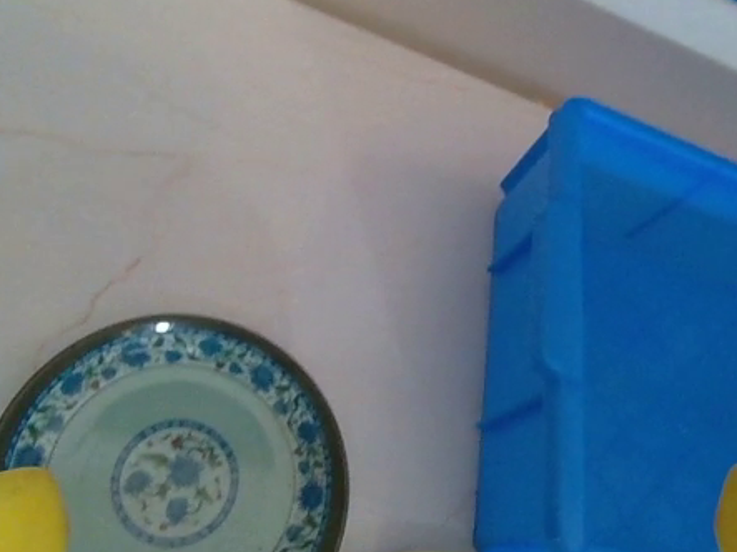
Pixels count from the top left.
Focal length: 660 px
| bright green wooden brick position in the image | Not in view |
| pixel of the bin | <528, 408> |
